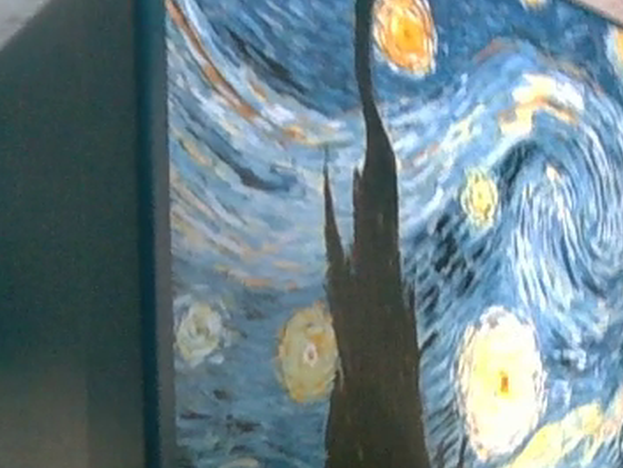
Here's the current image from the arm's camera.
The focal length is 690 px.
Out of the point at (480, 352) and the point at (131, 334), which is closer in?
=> The point at (131, 334).
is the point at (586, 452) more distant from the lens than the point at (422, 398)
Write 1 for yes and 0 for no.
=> 1
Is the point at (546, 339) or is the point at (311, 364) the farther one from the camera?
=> The point at (546, 339).
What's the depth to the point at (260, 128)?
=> 7.9 cm.
